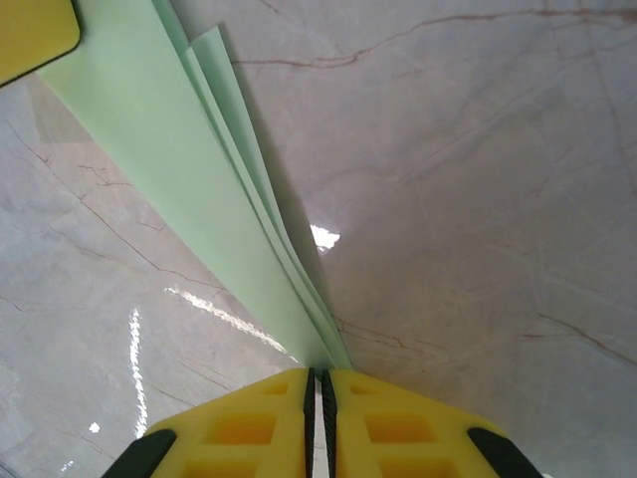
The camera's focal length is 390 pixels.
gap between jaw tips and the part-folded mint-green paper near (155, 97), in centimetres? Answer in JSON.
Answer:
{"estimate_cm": 7.5}
